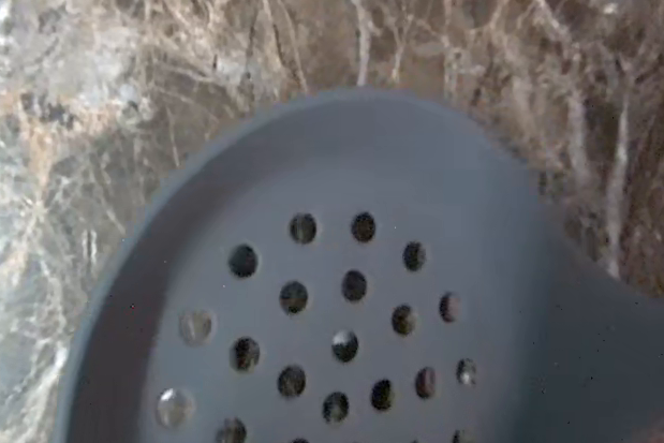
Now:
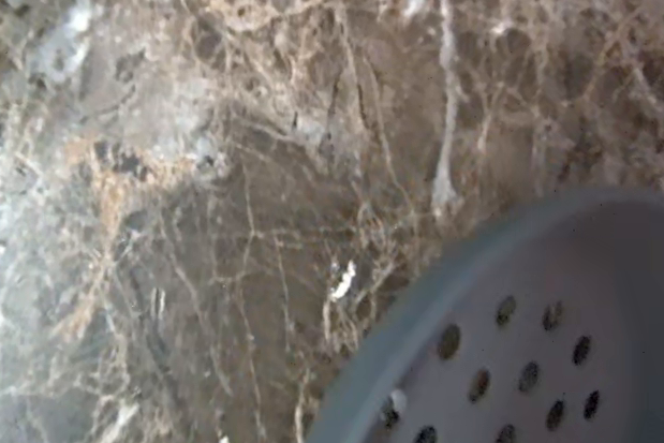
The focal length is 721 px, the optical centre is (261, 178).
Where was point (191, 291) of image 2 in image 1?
[122, 232]
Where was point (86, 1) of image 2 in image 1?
out of view
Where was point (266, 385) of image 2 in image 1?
hidden
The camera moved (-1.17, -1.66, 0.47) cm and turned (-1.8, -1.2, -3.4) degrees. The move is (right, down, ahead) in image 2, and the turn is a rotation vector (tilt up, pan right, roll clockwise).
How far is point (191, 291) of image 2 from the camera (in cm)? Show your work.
In image 1: (122, 232)
Lens distortion: small, but non-square pixels can throw off triangulation
Estimated depth ≈ 14.1 cm
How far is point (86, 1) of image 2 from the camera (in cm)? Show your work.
In image 1: out of view, so can't triangulate
Estimated depth ≈ 14.3 cm
